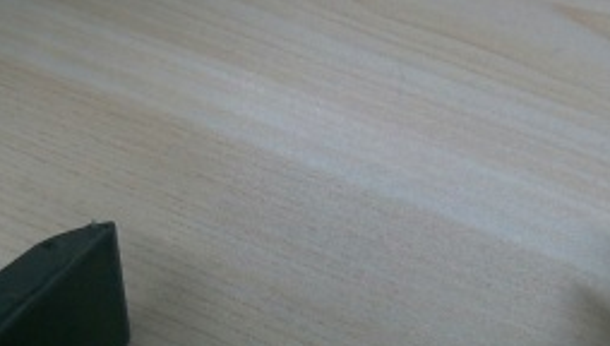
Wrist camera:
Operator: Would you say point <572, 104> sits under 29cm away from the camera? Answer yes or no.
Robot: yes
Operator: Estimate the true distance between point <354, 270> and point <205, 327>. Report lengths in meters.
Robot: The distance is about 0.031m.
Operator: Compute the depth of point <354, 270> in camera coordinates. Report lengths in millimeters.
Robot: Somewhere near 103mm.
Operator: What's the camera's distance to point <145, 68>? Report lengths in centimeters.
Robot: Approximately 13.2cm.
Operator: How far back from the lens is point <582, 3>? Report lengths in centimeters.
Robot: Estimated at 13.8cm.
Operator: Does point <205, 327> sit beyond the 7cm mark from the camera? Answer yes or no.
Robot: yes
